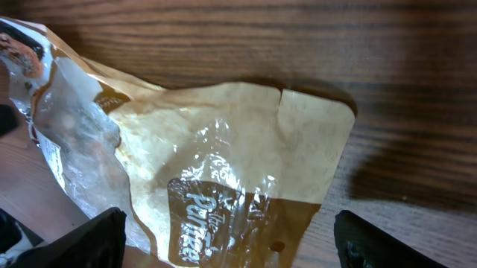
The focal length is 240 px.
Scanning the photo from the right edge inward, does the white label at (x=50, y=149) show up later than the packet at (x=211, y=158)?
Yes.
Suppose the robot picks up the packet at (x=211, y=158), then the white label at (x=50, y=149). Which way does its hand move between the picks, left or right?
Left.
